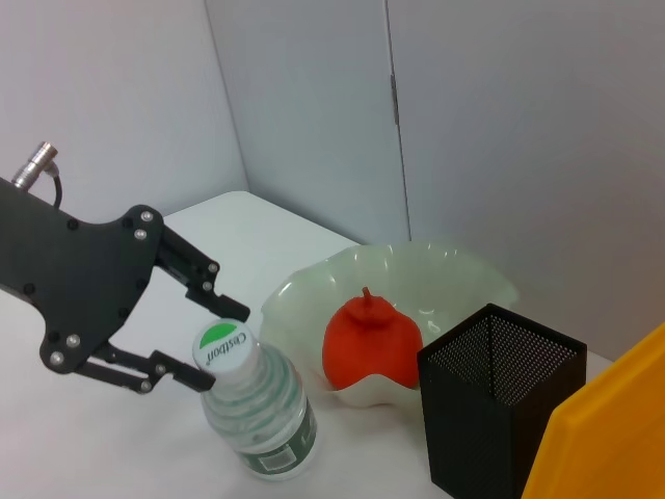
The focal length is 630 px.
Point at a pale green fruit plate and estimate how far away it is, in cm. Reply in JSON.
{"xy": [457, 277], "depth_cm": 58.3}
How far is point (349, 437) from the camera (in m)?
0.49
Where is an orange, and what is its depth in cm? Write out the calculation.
Location: (368, 339)
Edges: (324, 339), (421, 336)
Apparent size = √((421 - 324)² + (339 - 336)²) = 97 px
Actual size ≈ 8.1 cm
Distance from the camera = focal length · actual size / apparent size = 630 · 8.1 / 97 = 52.6 cm
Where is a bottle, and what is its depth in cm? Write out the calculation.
Location: (261, 425)
Edges: (215, 432), (291, 363)
Apparent size = √((291 - 215)² + (432 - 363)²) = 103 px
Actual size ≈ 6.8 cm
Distance from the camera = focal length · actual size / apparent size = 630 · 6.8 / 103 = 41.6 cm
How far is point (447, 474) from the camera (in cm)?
41.7
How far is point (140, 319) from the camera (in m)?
0.68
